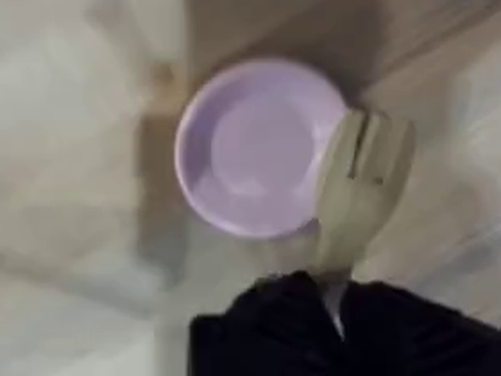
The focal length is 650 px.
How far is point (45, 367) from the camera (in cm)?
32.2
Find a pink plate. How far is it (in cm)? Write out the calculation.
Pixel: (263, 115)
Edge pixels: (227, 231), (280, 60)
Size in pixels = sqrt((280 - 227)^2 + (231 - 60)^2) = 179 px
Actual size ≈ 7.7 cm
Distance from the camera = focal length * actual size / size in pixels = 650 * 7.7 / 179 = 28.0 cm
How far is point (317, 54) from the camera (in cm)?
28.0
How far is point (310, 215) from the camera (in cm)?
30.7
